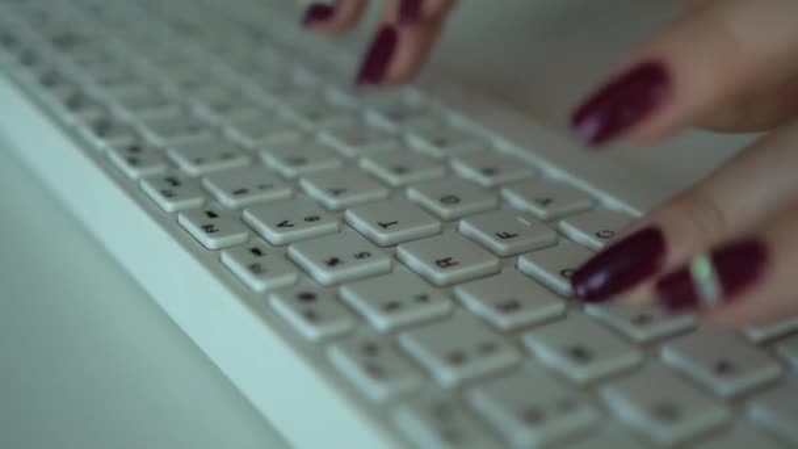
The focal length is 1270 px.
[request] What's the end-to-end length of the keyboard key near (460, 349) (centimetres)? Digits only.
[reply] 1.6
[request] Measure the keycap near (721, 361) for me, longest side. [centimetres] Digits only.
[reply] 1.5
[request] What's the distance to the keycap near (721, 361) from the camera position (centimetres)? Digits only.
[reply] 16.4
